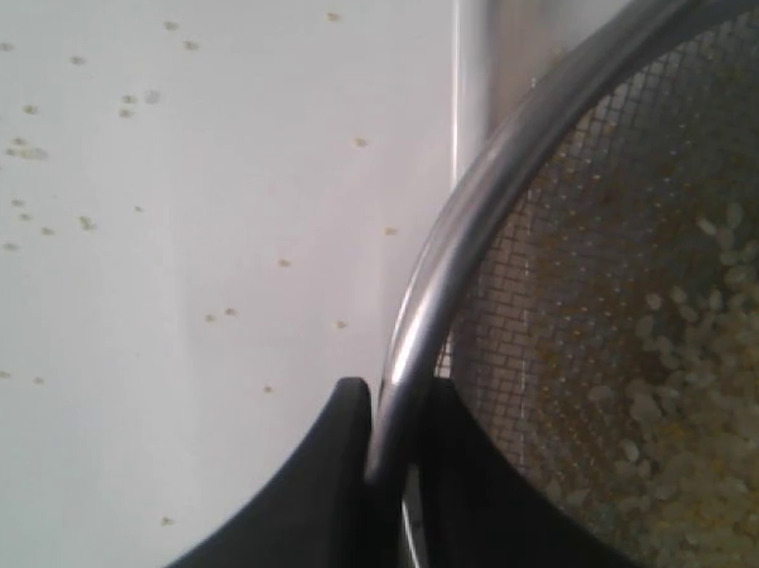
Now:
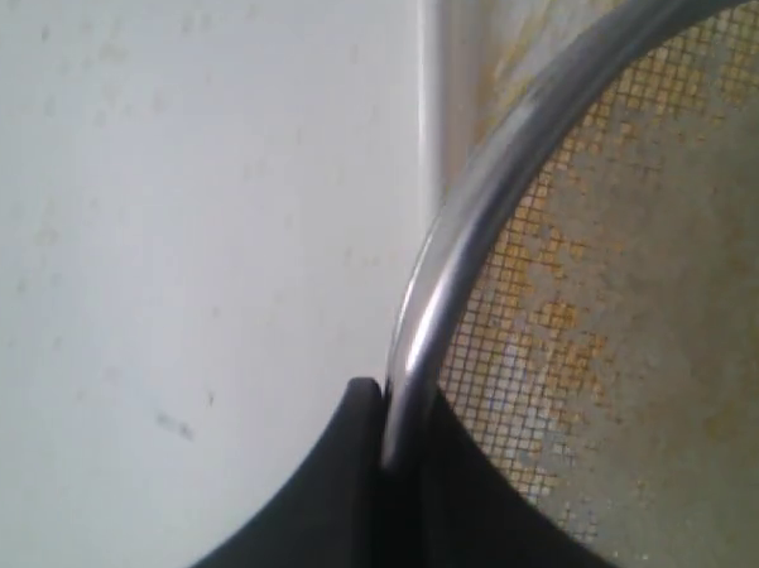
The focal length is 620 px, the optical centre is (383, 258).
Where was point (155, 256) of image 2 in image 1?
[74, 444]
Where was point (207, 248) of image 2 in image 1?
[144, 430]
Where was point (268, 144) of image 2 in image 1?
[223, 288]
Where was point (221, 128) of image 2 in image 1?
[157, 268]
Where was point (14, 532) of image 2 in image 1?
out of view
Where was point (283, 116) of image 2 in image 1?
[243, 249]
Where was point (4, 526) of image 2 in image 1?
out of view
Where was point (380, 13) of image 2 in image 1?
[375, 102]
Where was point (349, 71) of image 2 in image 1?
[333, 184]
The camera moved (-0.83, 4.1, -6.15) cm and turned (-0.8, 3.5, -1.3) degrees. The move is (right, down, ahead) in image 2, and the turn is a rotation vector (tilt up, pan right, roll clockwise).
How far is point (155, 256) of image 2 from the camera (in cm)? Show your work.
Same point in image 1: (74, 444)
Lens distortion: small
Without the rotation = (74, 444) rotated by (0.8, -3.5, 1.3) degrees = (22, 433)
Disparity in y = 433 - 256 = 177 px
Pixels from centre = 433 - 258 = 175 px
Depth = (focal length × move down - pixels from centre × move ahead) / disparity = (620 × 4.1 - 175 × (-6.15)) / 177 = (2542 - (-1076.25)) / 177 = 3618.25 / 177 = 20.4 cm
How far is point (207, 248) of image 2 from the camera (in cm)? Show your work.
Same point in image 1: (144, 430)
Lens distortion: small
Without the rotation = (144, 430) rotated by (0.8, -3.5, 1.3) degrees = (97, 419)
Disparity in y = 419 - 248 = 171 px
Pixels from centre = 419 - 258 = 161 px
Depth = (focal length × move down - pixels from centre × move ahead) / disparity = (620 × 4.1 - 161 × (-6.15)) / 171 = (2542 - (-990.15)) / 171 = 3532.15 / 171 = 20.7 cm
